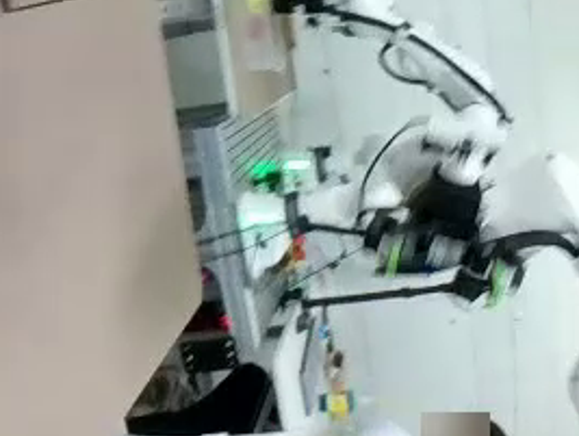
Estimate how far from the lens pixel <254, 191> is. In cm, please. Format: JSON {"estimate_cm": 201.0}
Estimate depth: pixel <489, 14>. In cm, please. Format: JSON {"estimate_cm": 346.0}
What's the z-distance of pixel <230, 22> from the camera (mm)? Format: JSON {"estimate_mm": 1755}
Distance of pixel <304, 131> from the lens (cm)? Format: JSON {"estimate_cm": 344.6}
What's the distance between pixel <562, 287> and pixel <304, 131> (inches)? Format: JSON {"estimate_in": 57.5}
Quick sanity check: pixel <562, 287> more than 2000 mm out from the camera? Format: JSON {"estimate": true}
